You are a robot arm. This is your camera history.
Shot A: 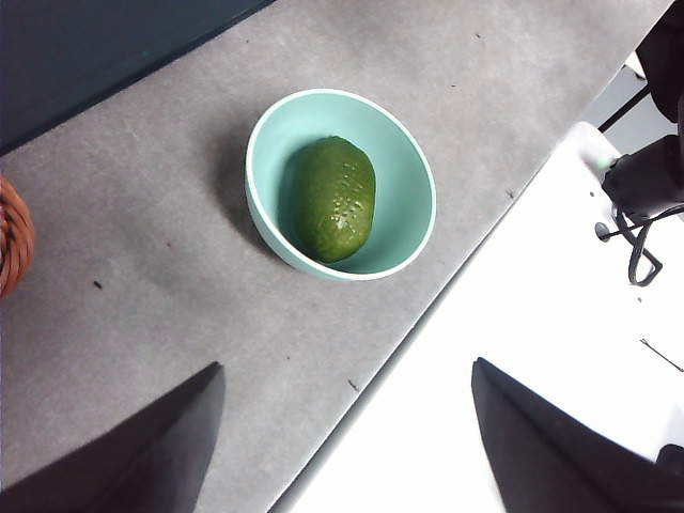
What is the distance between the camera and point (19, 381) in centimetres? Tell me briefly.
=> In camera coordinates, point (19, 381) has a depth of 23.3 centimetres.
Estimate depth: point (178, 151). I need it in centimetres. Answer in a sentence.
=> In this image, the depth of point (178, 151) is roughly 30.2 centimetres.
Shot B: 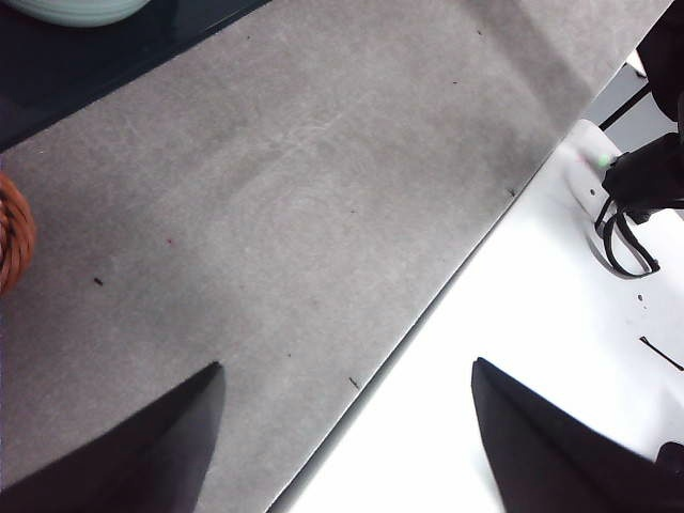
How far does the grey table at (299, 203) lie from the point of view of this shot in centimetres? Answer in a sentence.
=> The estimated depth of the grey table at (299, 203) from the camera is 32.3 centimetres.
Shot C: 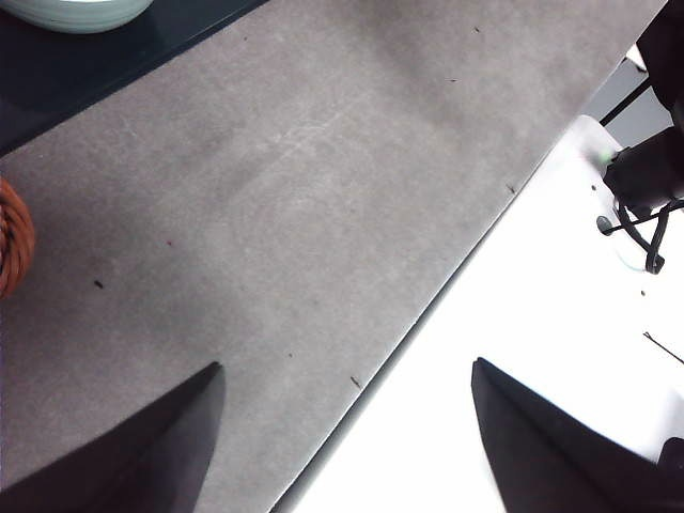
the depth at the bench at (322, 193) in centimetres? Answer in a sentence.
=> Looking through the camera, the bench at (322, 193) is about 33.3 centimetres away.
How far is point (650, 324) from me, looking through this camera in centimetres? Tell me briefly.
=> The range from the camera to point (650, 324) is 43.4 centimetres.
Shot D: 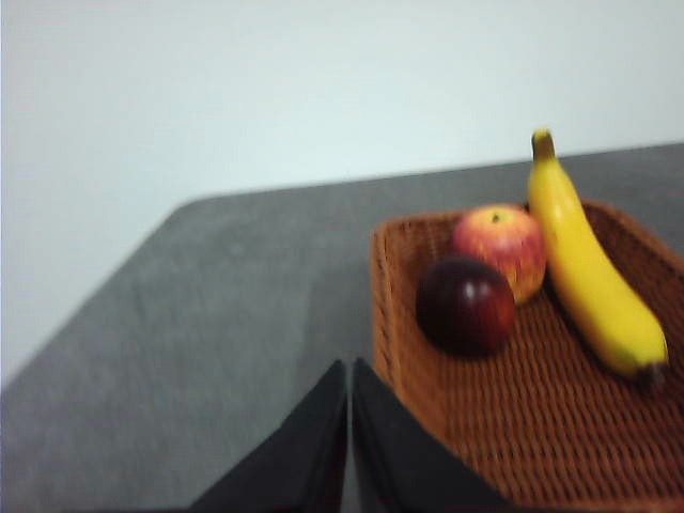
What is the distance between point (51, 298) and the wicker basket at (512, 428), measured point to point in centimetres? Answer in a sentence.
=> As the crow flies, point (51, 298) to the wicker basket at (512, 428) is 76.9 centimetres.
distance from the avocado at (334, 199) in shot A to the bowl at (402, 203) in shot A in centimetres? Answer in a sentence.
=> Measured point to point, the avocado at (334, 199) in shot A and the bowl at (402, 203) in shot A are 5.7 centimetres apart.
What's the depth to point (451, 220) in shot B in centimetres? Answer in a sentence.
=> Relative to the camera, point (451, 220) in shot B sits at a depth of 37.5 centimetres.
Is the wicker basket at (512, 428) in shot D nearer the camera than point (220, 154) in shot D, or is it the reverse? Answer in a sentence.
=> Measured from the camera, the closer of the wicker basket at (512, 428) in shot D and point (220, 154) in shot D is the wicker basket at (512, 428) in shot D.
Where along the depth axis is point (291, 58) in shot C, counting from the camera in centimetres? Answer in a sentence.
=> In camera coordinates, point (291, 58) in shot C has a depth of 35.6 centimetres.
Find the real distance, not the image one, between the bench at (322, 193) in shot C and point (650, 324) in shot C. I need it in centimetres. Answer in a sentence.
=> The estimated distance from point (650, 324) in shot C to the bench at (322, 193) in shot C is 32.0 centimetres.
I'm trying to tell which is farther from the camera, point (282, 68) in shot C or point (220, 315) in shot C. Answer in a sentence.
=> Of point (282, 68) in shot C and point (220, 315) in shot C, the one sitting further away is point (282, 68) in shot C.
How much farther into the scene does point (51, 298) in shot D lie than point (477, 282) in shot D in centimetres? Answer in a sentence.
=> With point (477, 282) in shot D set to zero depth, point (51, 298) in shot D sits at 48.3 centimetres.
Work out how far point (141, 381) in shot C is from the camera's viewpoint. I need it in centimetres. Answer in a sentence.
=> Relative to the camera, point (141, 381) in shot C sits at a depth of 25.4 centimetres.
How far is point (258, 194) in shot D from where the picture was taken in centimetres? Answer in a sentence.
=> The range from the camera to point (258, 194) in shot D is 73.2 centimetres.
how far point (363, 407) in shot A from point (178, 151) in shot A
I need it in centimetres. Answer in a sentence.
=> The actual distance between point (363, 407) in shot A and point (178, 151) in shot A is close to 19.7 centimetres.
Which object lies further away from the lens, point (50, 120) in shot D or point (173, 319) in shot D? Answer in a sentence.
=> For point (50, 120) in shot D versus point (173, 319) in shot D, the deeper object is point (50, 120) in shot D.
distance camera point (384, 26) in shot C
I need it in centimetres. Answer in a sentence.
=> The photo places point (384, 26) in shot C at a depth of 40.5 centimetres.
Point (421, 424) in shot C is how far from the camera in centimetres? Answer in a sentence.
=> The camera's distance to point (421, 424) in shot C comes out to 31.4 centimetres.
